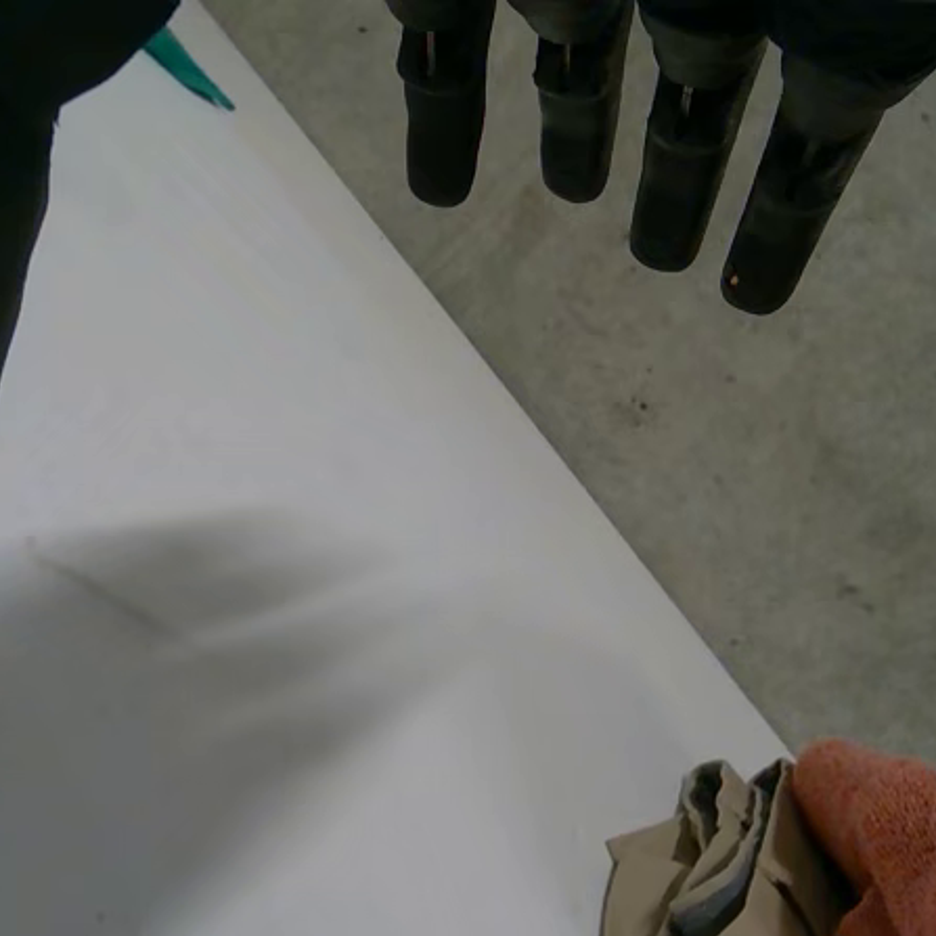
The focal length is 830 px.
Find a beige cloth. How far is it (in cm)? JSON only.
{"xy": [723, 901], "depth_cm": 26.4}
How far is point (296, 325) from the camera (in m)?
0.431
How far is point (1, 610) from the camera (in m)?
0.192
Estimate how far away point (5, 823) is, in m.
0.162
